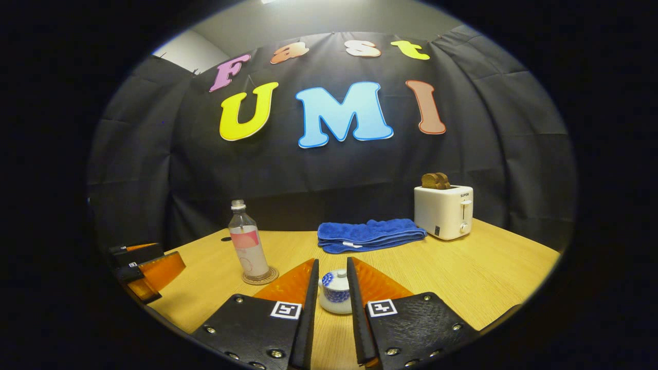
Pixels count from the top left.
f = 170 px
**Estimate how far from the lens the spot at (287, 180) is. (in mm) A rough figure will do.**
662 mm

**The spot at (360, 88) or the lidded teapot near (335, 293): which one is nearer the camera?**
the lidded teapot near (335, 293)

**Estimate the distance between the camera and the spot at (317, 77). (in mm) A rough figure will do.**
639 mm

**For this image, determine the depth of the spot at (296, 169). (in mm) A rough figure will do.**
655 mm

